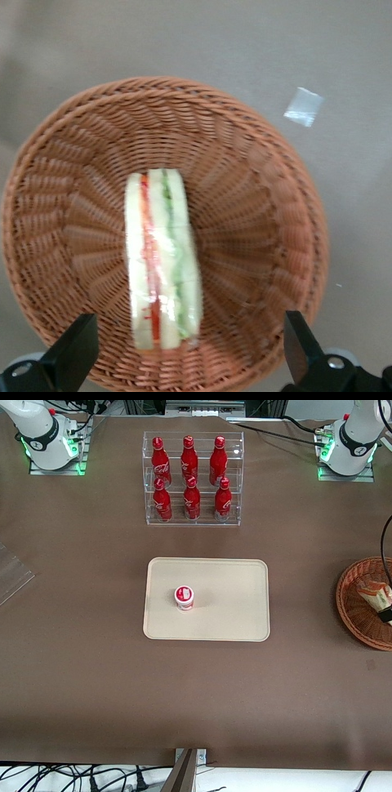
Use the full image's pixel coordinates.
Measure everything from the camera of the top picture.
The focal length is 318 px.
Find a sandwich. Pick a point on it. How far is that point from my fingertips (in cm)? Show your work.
Where the fingertips would meet: pixel (189, 302), depth ≈ 16.3 cm
Sandwich: pixel (162, 260), depth ≈ 24.1 cm
Ahead = object depth - fingertip depth = 24.1 - 16.3 = 7.8 cm
Right of the fingertips ≈ -2.5 cm
Down from the fingertips ≈ -0.7 cm
Distance = √(ahead² + right² + down²) = √(7.8² + (-2.5)² + (-0.7)²) = 8.2 cm
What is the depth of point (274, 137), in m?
0.247
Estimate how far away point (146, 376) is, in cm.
31.0
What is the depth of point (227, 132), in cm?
27.7
